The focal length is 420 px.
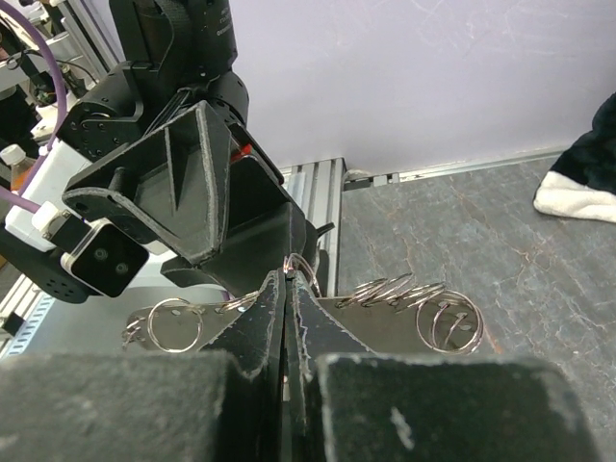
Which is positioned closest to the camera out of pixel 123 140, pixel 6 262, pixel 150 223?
pixel 150 223

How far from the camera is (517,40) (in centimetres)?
55.8

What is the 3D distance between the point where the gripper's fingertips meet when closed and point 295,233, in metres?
0.079

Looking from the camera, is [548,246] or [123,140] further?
[548,246]

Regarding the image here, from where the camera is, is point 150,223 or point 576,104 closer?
point 150,223

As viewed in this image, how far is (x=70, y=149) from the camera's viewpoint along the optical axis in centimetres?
31.6

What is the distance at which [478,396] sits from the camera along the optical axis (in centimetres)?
3.2

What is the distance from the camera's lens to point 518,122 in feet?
2.092

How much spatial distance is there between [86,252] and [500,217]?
0.469 m

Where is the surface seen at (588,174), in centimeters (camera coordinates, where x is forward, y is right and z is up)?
(51.3, 33.8, 6.8)

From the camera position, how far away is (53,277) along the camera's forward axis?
1.451 ft

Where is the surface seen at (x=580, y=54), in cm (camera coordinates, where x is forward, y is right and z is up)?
(56.2, 36.0, 23.4)

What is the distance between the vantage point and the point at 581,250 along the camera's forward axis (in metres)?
0.465

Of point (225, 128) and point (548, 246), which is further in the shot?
point (548, 246)

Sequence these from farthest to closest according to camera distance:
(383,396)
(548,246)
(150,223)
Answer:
(548,246)
(150,223)
(383,396)

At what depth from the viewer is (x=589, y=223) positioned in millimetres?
486

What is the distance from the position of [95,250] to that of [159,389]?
26.3 centimetres

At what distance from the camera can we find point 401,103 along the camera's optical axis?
636 millimetres

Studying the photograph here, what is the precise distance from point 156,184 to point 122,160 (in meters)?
0.025

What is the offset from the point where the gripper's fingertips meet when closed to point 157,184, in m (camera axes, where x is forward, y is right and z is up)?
(0.049, -0.065, 0.040)

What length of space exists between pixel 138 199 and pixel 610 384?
41.0 cm

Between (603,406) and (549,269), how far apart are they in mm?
148

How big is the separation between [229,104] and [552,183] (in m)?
0.430

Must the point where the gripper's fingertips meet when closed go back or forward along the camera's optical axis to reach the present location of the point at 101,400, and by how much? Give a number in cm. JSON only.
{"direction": "back", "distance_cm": 11.9}

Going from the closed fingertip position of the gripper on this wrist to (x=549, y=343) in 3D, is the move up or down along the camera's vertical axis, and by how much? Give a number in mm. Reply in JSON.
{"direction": "down", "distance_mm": 90}

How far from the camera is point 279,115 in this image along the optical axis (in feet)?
2.196

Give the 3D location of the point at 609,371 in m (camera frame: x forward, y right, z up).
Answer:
(0.375, 0.265, -0.123)
